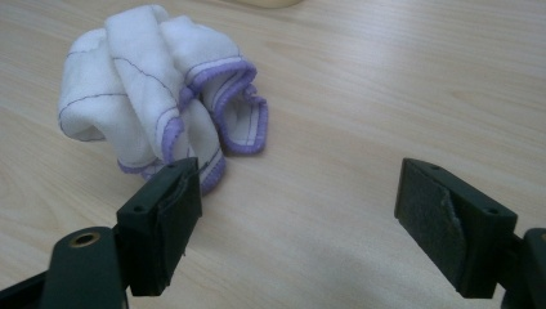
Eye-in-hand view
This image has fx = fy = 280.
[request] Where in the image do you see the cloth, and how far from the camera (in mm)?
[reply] <160, 102>, 123 millimetres
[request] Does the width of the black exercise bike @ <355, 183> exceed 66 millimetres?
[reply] No black exercise bike in this image.
